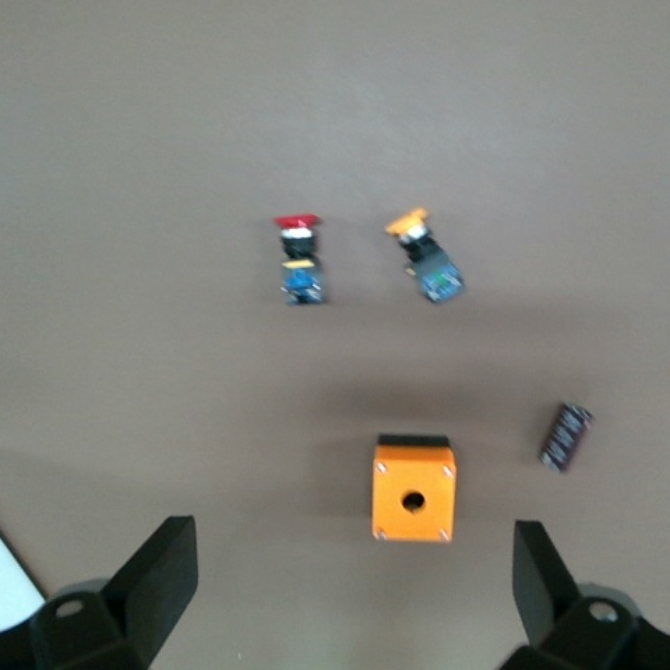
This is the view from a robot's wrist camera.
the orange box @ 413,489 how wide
Close to 3.0 inches.
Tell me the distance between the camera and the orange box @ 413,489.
19.2 inches from the camera.
